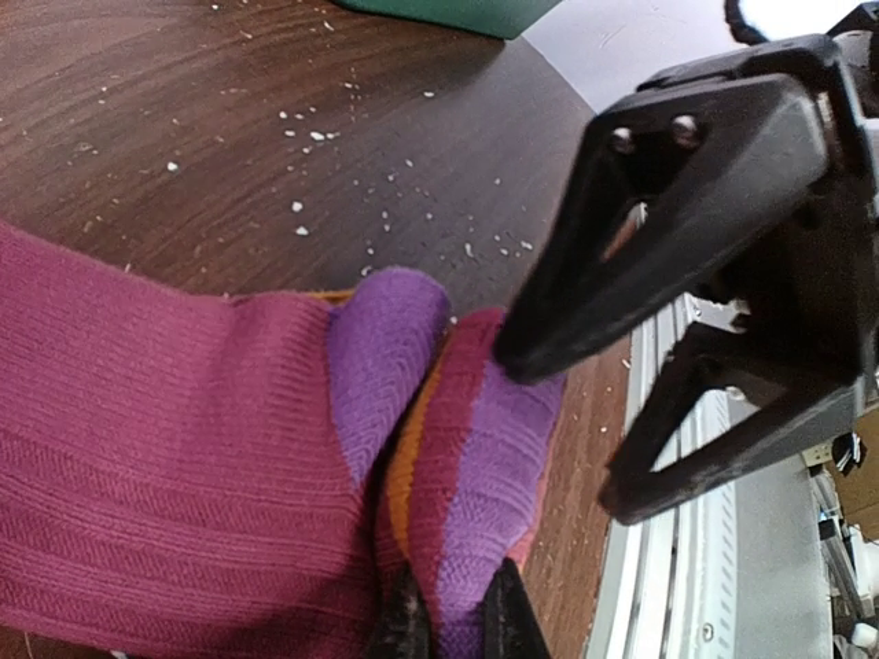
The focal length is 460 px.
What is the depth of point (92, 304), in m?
0.075
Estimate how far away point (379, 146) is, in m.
0.178
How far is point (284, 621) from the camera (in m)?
0.074
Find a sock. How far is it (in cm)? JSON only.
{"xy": [459, 507], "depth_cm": 8.1}
